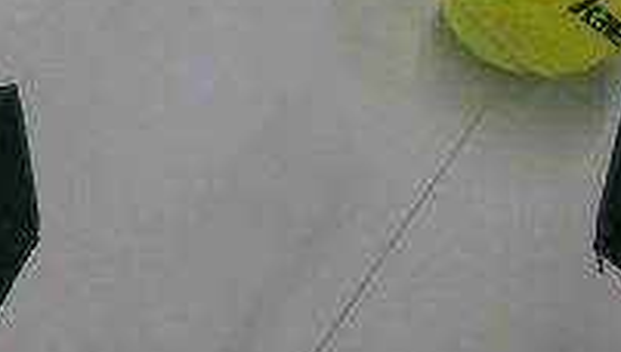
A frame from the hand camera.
**How far does the camera sit from the spot at pixel <375, 63>?**
23.3 cm.

**How far does the camera sit from the spot at pixel <464, 97>?**
23.1 cm.

**How far does the camera sit from the spot at pixel <397, 165>?**
21.5 cm.

**How far does the camera sit from the spot at pixel <576, 75>?**
24.1 cm.

**How far does the camera sit from the spot at pixel <7, 257>?**
8.7 cm.

**How far does the camera sit from the spot at pixel <316, 328>?**
18.7 cm.

**Does the gap between the lens and the spot at pixel <251, 106> exceed 30 cm?**
Nope.

